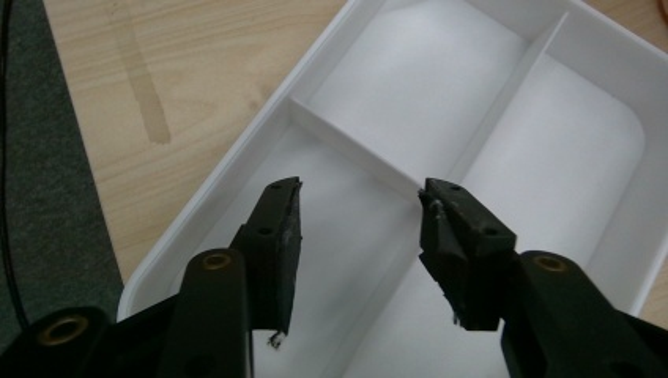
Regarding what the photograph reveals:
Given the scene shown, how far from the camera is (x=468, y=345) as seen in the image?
152mm

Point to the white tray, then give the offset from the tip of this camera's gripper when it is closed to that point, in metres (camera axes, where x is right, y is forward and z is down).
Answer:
(487, 118), offset (0.065, 0.053, -0.042)

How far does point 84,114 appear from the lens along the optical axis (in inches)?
6.33

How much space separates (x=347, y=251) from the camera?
15.5 centimetres

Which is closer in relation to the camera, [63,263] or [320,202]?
[320,202]

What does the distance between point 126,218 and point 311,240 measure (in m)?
0.084

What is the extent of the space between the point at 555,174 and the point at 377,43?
111 mm

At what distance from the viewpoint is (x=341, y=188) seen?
6.26 inches

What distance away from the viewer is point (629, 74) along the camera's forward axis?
166 millimetres

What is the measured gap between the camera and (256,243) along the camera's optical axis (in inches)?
2.93

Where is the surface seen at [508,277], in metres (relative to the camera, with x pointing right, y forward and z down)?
(0.038, 0.075, 0.020)

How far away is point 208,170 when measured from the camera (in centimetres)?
15.9

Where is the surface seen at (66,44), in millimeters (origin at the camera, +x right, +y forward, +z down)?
(-131, 166, -71)

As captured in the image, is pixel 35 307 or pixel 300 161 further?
pixel 35 307

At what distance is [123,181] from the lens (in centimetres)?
15.5

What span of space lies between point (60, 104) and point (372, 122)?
0.978 metres

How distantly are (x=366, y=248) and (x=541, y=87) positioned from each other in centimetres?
12.4
